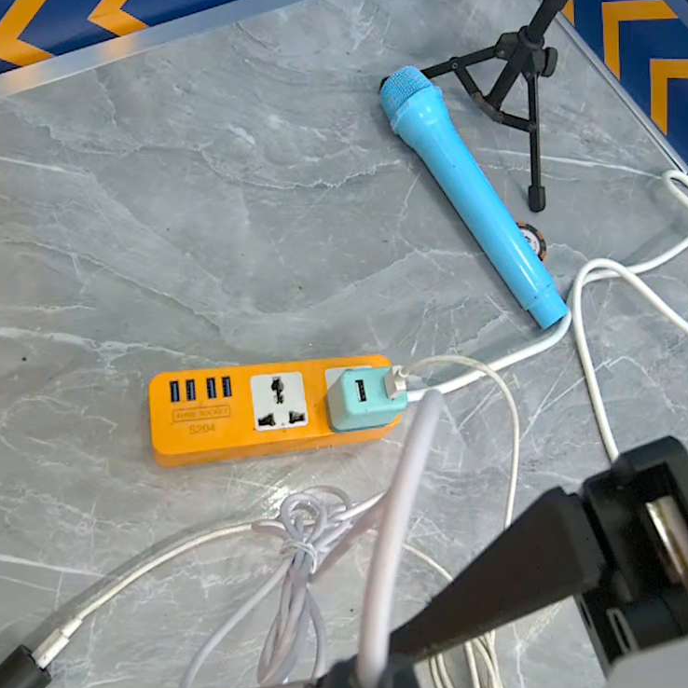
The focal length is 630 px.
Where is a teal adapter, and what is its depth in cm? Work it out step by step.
Pixel: (360, 404)
Opposite edges: (327, 402), (406, 393)
Span in the image = √((406 - 327)² + (402 - 393)²) = 80 px
Physical span ≈ 4.8 cm
Depth = focal length × physical span / span in the image = 630 × 4.8 / 80 = 37.8 cm
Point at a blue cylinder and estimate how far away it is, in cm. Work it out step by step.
Pixel: (416, 108)
Opposite edges: (395, 74), (547, 327)
Span in the image = √((547 - 395)² + (327 - 74)²) = 295 px
Physical span ≈ 23.2 cm
Depth = focal length × physical span / span in the image = 630 × 23.2 / 295 = 49.5 cm
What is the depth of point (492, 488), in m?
0.45
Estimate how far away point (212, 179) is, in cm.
48.2
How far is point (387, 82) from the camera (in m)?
0.53
